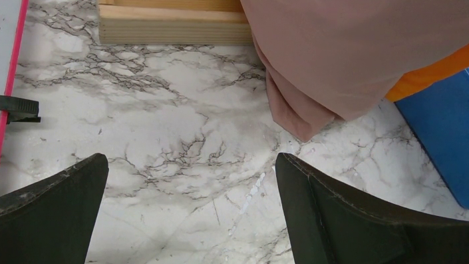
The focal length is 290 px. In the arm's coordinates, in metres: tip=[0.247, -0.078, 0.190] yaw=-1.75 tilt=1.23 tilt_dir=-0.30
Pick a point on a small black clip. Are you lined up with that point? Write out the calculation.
Small black clip: at (22, 108)
Spot straight below the gripper: (144, 194)
Error right in the picture ≈ -0.117 m
Error up in the picture ≈ 0.065 m
Picture right, in the arm's axes = (cos(yaw), sin(yaw)) = (cos(-1.75), sin(-1.75)) = (-0.178, -0.984)
Picture up, in the arm's axes = (-sin(yaw), cos(yaw)) = (0.984, -0.178)
Move = error right × picture right + error up × picture up = -0.117 × (-0.178, -0.984) + 0.065 × (0.984, -0.178) = (0.085, 0.104) m
New position = tip + move = (0.247, -0.078) + (0.085, 0.104) = (0.332, 0.026) m
Length of the move = √(0.085² + 0.104²) = 0.134 m
Lined up (within 0.02 m)? 0.134 ≥ 0.02, so no
